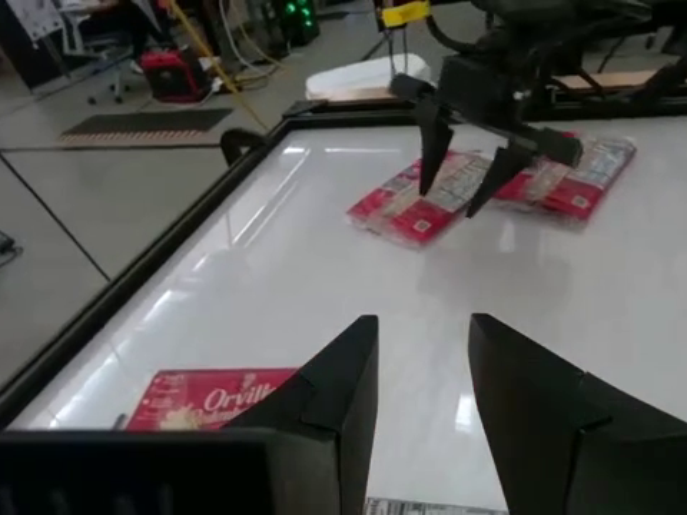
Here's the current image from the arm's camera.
From the viewpoint of this photo, the spot at pixel (70,186) is three thousand millimetres away.
From the camera's viewpoint, the closer of the spot at pixel (338,140) and the spot at pixel (673,355) is the spot at pixel (673,355).
Judging by eye, the spot at pixel (571,348) is three hundred eighteen millimetres from the camera.
